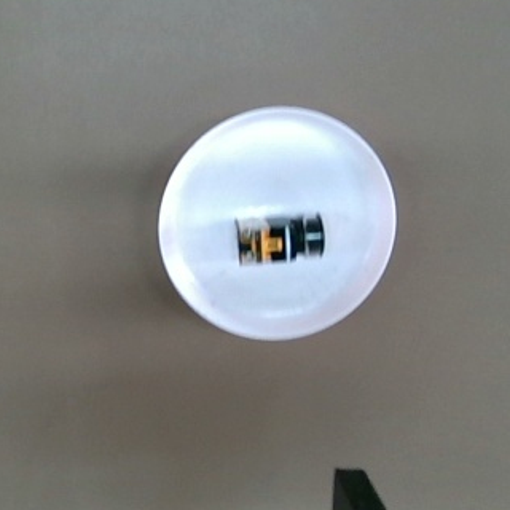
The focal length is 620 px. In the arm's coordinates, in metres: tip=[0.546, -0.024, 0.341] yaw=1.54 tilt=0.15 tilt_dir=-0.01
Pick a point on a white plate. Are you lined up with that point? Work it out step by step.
White plate: at (270, 161)
Where the gripper would land: (178, 220)
Gap right in the image: about 0.072 m
Gap up in the image: about 0.045 m
Image right, in the arm's axes = (cos(yaw), sin(yaw)) = (cos(1.54), sin(1.54)) = (0.031, 1.000)
Image up, in the arm's axes = (-sin(yaw), cos(yaw)) = (-1.000, 0.031)
Move = gap right * image right + gap up * image up = 0.072 * (0.031, 1.000) + 0.045 * (-1.000, 0.031) = (-0.043, 0.073) m
Target = tip + move = (0.546, -0.024) + (-0.043, 0.073) = (0.503, 0.049) m
Distance to move = sqrt((-0.043)^2 + 0.073^2) = 0.085 m
Lined up (within 0.02 m)? 0.085 >= 0.02, so no
